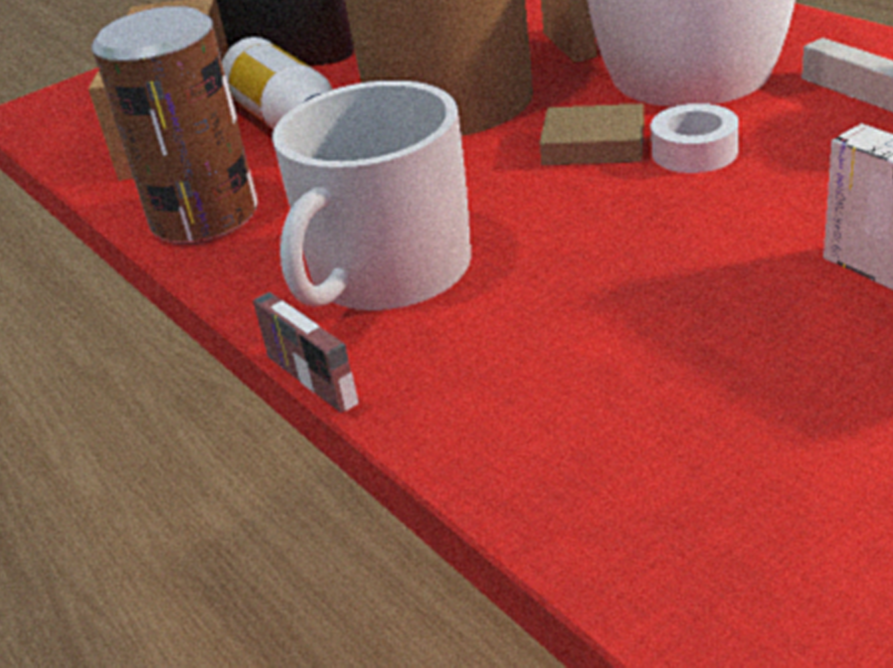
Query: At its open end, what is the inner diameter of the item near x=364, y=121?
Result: Approximately 8.3 cm
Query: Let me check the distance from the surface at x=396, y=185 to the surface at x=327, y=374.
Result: Approximately 9.9 cm
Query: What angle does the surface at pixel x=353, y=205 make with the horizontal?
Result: Approximately 89 deg
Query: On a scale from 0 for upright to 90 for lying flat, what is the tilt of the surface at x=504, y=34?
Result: Approximately 0 deg
